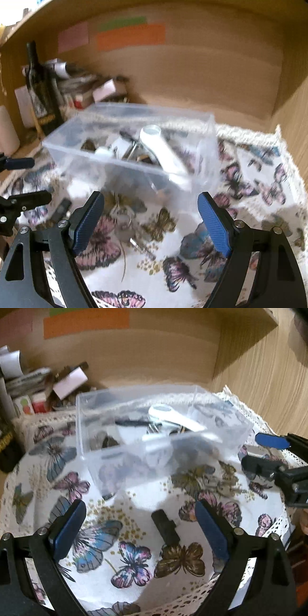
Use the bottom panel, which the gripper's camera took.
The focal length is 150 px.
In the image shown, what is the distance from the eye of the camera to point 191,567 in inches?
4.67

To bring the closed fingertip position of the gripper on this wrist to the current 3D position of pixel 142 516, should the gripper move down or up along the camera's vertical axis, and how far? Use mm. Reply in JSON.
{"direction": "down", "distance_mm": 27}

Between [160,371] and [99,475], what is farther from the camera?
[160,371]

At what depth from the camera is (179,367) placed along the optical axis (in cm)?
37.7

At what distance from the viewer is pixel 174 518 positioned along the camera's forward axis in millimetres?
158

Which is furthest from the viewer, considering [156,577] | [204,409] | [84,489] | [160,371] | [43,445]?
[160,371]

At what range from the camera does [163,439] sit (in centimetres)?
13.6

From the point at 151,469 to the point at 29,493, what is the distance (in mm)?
175

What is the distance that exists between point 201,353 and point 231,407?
28.5 cm

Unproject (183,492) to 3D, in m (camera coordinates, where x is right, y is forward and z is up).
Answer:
(0.039, 0.184, -0.040)

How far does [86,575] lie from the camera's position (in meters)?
0.099

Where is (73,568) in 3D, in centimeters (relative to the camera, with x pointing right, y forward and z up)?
(-7.7, 10.0, -10.8)

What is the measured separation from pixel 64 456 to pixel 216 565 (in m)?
0.253

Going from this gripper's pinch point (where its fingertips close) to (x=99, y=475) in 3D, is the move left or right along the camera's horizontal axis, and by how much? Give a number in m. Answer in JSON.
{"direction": "left", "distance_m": 0.041}

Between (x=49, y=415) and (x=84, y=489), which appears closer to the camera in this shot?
(x=84, y=489)

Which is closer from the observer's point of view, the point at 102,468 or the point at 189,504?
the point at 102,468

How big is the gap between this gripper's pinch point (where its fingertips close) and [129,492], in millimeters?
48

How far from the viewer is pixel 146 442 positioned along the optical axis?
129 mm

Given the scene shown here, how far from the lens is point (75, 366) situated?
255mm

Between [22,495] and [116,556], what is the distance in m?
0.158

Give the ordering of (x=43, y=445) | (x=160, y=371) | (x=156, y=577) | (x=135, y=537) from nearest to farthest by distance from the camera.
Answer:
(x=156, y=577) → (x=135, y=537) → (x=43, y=445) → (x=160, y=371)

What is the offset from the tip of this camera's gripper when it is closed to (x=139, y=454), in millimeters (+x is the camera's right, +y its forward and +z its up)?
(-2, 8, 41)

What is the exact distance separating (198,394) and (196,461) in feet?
0.588

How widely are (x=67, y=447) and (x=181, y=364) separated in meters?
0.395

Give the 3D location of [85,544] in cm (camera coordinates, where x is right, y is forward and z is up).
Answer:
(-6.9, 12.2, -8.7)

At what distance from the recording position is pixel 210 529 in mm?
84

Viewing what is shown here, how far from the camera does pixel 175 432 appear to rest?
0.810 feet
